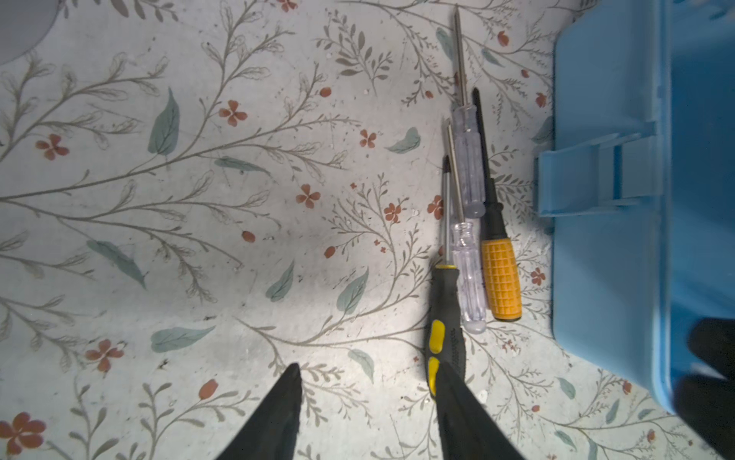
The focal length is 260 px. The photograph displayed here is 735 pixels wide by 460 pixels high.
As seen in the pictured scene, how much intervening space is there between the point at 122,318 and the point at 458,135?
0.753 ft

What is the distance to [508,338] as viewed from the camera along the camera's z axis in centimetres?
20.5

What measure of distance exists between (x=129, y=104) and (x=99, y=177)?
40 millimetres

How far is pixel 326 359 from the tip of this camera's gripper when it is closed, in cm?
8.2

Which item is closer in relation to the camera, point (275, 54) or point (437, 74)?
point (275, 54)

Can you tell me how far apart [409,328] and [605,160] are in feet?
0.547

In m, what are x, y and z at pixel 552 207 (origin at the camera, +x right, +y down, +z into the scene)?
(0.145, -0.016, 0.203)

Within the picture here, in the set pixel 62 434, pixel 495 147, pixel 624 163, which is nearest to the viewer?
pixel 62 434

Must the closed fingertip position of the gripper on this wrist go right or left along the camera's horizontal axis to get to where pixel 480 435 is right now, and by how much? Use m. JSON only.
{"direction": "right", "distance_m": 0.028}

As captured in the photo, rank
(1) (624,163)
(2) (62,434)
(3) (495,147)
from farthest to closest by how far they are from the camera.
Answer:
(3) (495,147) → (1) (624,163) → (2) (62,434)

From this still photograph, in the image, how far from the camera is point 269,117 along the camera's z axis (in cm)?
15.9

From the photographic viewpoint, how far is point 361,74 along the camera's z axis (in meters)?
0.175

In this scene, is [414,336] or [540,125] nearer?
[414,336]

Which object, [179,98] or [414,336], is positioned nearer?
[179,98]

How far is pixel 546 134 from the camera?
0.217 metres

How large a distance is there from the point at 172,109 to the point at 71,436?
0.168m

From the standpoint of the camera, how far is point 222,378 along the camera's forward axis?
0.494ft

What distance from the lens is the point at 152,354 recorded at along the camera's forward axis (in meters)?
0.142

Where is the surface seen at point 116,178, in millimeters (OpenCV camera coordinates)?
(-135, -26, 138)

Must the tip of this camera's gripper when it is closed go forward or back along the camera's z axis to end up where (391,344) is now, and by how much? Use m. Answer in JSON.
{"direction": "forward", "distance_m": 0.084}

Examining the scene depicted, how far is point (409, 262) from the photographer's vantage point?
0.183 meters

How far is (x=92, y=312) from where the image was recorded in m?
0.135

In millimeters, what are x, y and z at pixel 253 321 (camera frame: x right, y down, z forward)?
(-69, 51, 156)

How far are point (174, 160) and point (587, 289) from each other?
0.281m

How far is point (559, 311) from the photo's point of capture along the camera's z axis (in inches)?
8.14

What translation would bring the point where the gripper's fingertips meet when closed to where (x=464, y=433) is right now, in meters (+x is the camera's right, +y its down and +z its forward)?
(0.026, -0.001, -0.026)

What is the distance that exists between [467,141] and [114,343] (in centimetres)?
24.1
